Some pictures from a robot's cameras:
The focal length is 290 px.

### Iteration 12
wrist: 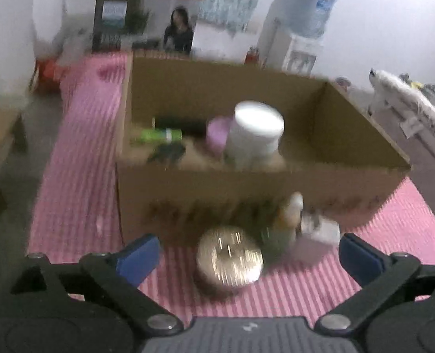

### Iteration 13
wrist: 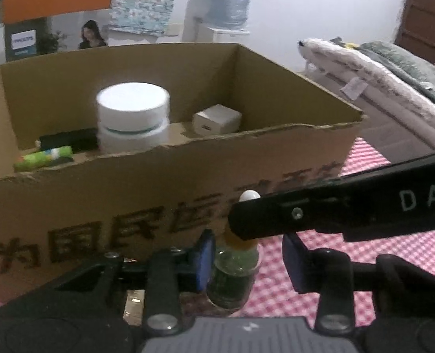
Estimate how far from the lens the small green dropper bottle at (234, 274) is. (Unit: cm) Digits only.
15.4
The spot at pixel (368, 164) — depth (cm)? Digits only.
38.4
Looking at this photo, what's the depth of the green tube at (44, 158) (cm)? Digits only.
28.5
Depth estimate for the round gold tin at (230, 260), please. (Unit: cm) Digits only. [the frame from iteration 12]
24.4
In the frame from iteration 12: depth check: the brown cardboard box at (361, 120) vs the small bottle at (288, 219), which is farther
brown cardboard box
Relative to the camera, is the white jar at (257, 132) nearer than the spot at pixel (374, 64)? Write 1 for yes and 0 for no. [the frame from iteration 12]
1
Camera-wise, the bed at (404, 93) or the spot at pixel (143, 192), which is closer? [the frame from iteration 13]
spot at pixel (143, 192)
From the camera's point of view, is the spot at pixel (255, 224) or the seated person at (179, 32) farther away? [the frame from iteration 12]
seated person at (179, 32)
